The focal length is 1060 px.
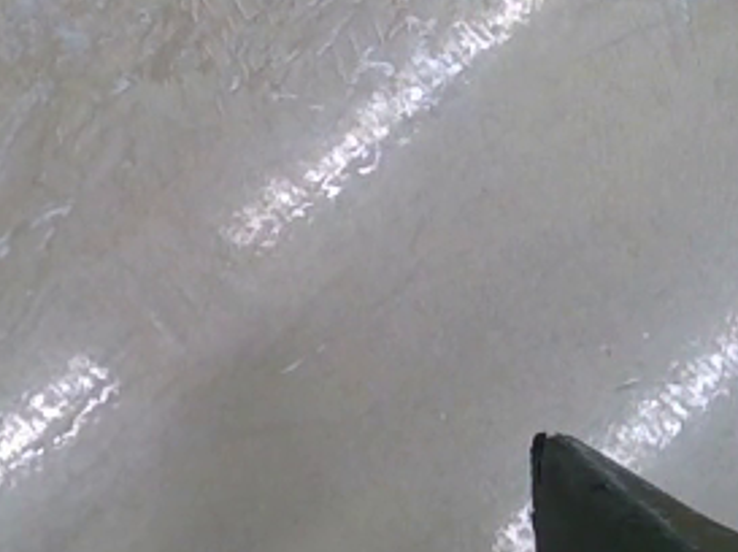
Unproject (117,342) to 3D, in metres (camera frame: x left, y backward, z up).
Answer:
(0.066, -0.272, -0.017)

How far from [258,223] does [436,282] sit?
49 millimetres

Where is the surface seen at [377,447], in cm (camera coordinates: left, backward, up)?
(-0.2, -27.6, -4.5)

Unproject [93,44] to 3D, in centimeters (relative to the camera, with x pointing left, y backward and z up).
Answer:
(7.4, -27.8, 6.2)

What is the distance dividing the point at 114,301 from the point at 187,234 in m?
0.026

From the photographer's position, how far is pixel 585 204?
285mm

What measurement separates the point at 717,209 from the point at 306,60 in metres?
0.116

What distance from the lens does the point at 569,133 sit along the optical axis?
286 millimetres

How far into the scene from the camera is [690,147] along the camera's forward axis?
0.289 meters

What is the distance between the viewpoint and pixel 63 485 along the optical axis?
0.268 meters

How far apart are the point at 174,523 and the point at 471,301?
9.7 cm

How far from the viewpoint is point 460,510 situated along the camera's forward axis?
276mm

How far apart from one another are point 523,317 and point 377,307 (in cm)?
3.8

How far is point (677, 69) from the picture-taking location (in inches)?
11.43

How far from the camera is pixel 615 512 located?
11.5cm

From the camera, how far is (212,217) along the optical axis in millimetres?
277

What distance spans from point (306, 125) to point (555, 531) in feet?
0.545

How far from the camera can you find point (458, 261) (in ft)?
0.923
